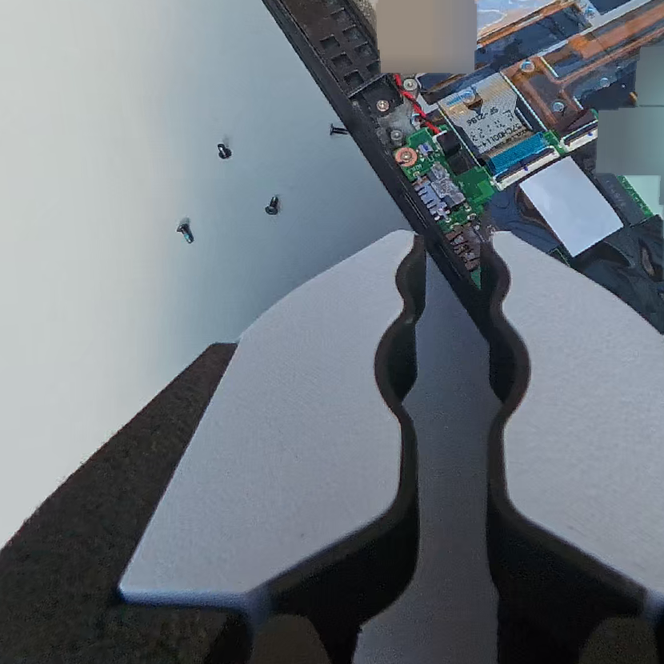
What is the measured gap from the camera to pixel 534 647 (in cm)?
16.5

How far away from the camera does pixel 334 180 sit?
208mm

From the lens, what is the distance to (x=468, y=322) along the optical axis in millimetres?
190

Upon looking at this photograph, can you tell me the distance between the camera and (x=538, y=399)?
0.267ft

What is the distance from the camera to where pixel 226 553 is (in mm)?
71

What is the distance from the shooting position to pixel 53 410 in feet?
0.656

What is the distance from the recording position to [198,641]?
0.064m

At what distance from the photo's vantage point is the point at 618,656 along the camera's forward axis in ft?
0.180

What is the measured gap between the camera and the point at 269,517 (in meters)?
0.074
